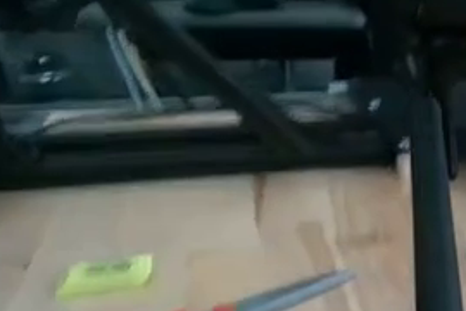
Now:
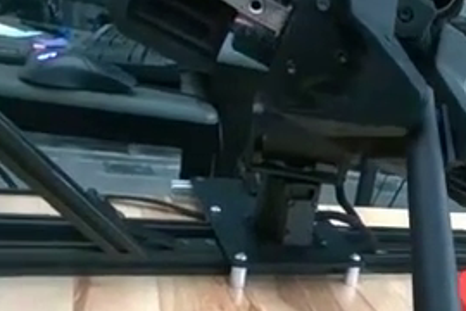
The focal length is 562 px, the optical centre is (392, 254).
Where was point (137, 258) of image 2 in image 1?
[305, 155]
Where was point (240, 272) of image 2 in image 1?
[405, 161]
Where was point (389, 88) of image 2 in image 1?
moved
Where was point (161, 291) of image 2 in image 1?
[331, 183]
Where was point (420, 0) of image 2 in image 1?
out of view
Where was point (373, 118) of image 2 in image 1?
moved
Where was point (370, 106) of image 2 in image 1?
moved
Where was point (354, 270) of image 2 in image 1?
out of view
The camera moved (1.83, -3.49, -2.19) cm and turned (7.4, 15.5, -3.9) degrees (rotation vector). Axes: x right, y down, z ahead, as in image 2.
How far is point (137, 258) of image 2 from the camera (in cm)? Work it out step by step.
Match in image 1: (305, 155)
Lens distortion: small
Corrected for the turn = (305, 155) rotated by (-7.4, -15.5, 3.9) degrees = (146, 212)
Shift in y = 212 − 258 = -46 px
Pixels from centre = 212 − 254 = -42 px
Depth = (focal length × move down − pixels from centre × move ahead) ÷ shift = (562 × (-3.49) − (-42) × (-2.19)) ÷ (-46) = (-1961.38 − 91.98) ÷ (-46) = -2053.36 ÷ (-46) = 44.6 cm
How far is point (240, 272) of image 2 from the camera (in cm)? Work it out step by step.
Match in image 1: (405, 161)
Lens distortion: small
Corrected for the turn = (405, 161) rotated by (-7.4, -15.5, 3.9) degrees = (255, 229)
Shift in y = 229 − 272 = -43 px
Pixels from centre = 229 − 254 = -25 px
Depth = (focal length × move down − pixels from centre × move ahead) ÷ shift = (562 × (-3.49) − (-25) × (-2.19)) ÷ (-43) = (-1961.38 − 54.75) ÷ (-43) = -2016.13 ÷ (-43) = 46.9 cm
